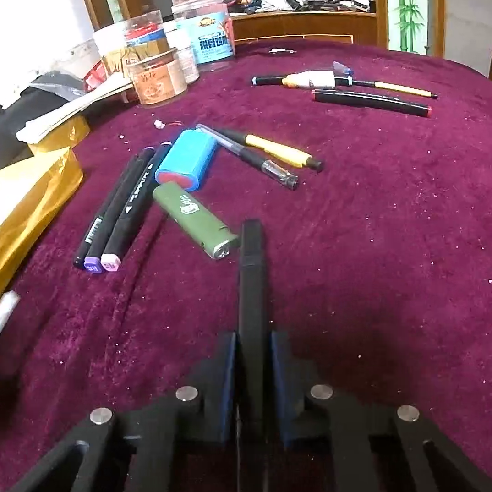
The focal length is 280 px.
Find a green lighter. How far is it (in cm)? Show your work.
Location: (193, 220)
Opposite edges: (182, 230), (205, 207)
Apparent span = √((205 − 182)² + (230 − 207)²) = 33 px
True span ≈ 2.1 cm
Distance = focal length × true span / apparent span = 280 × 2.1 / 33 = 17.8 cm
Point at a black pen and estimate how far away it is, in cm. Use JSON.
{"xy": [251, 295], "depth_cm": 13.4}
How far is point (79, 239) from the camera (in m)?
0.20
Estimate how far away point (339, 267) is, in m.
0.15
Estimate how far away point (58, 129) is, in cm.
31.6
